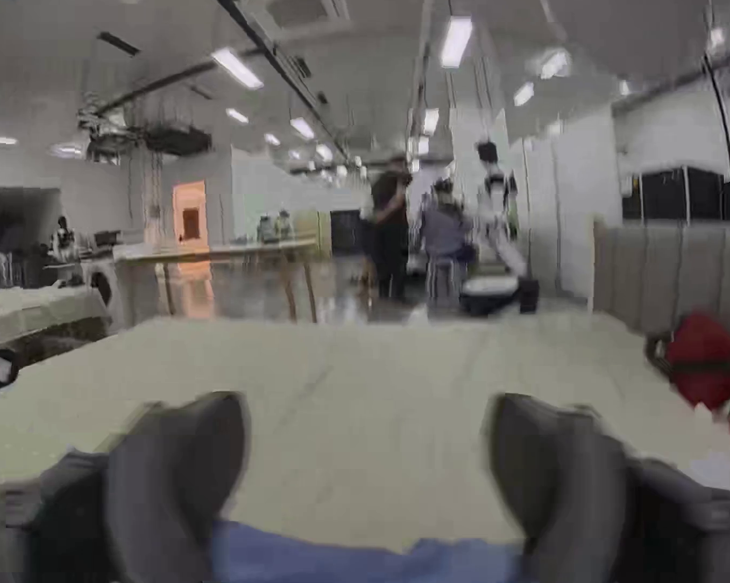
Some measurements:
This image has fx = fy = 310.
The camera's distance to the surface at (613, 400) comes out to 47.3 cm.
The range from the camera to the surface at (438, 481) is 38.9 cm.
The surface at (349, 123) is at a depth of 812.7 cm.
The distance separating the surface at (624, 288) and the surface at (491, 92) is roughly 603.4 cm.
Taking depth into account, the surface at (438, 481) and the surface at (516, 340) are 62.0 cm apart.
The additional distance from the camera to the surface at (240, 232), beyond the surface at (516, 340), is 618.2 cm.
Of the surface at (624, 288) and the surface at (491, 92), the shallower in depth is the surface at (624, 288).
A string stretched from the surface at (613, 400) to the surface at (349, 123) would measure 931.5 cm.
